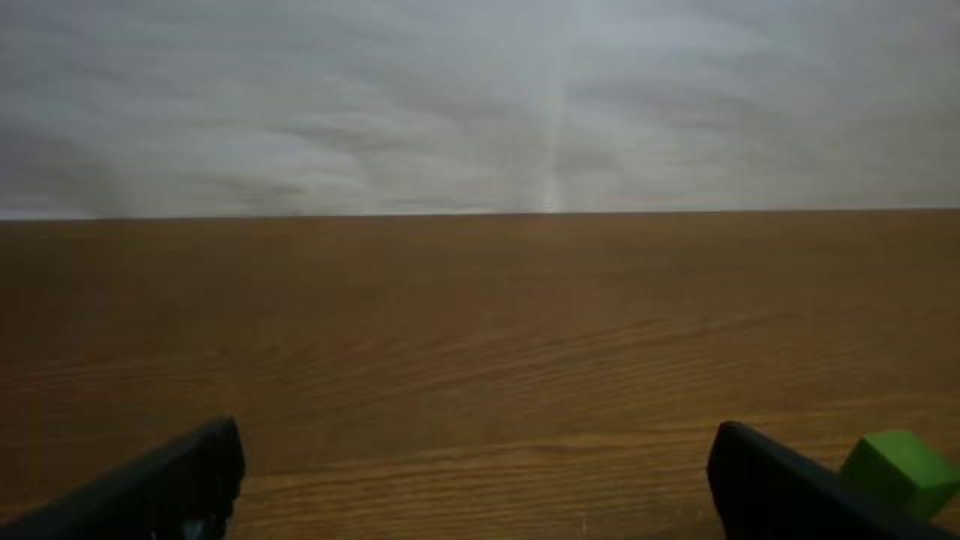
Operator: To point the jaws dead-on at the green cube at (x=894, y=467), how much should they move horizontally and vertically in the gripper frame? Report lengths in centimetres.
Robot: right by 17.8; down by 9.4
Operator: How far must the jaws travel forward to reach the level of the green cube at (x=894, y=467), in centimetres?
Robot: 9.0
